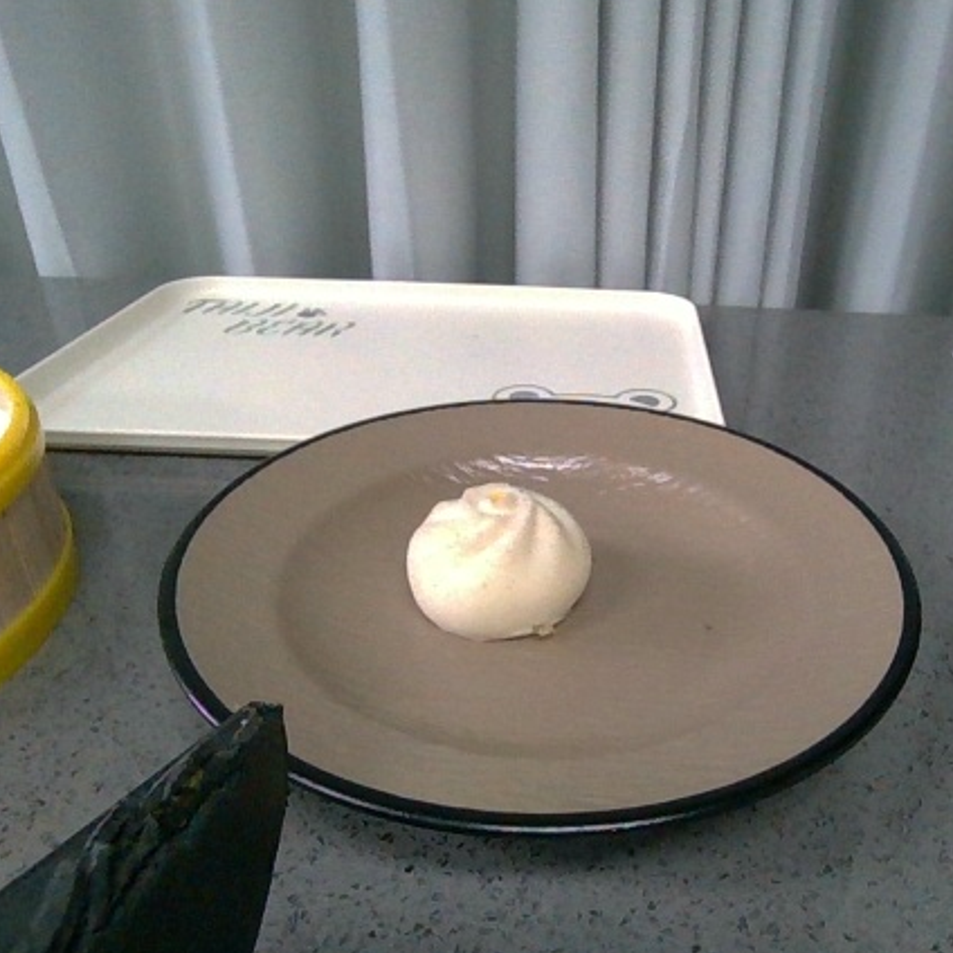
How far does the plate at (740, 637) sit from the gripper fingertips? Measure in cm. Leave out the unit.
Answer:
18
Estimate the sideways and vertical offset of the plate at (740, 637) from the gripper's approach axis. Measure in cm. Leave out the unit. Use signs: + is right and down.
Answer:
[5, 10]
